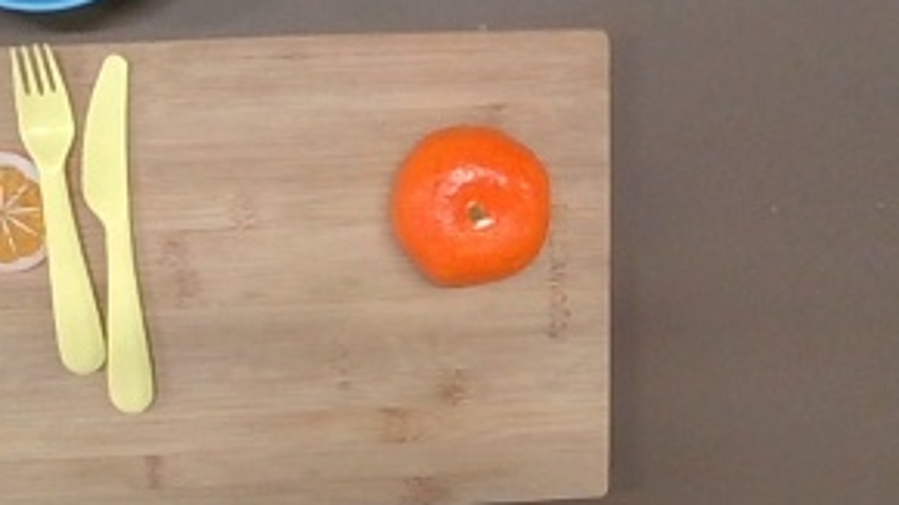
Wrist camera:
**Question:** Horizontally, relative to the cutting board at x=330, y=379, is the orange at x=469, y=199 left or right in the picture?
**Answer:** right

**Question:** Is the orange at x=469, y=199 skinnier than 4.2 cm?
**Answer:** nope

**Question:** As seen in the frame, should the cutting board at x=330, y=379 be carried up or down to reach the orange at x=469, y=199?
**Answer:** up

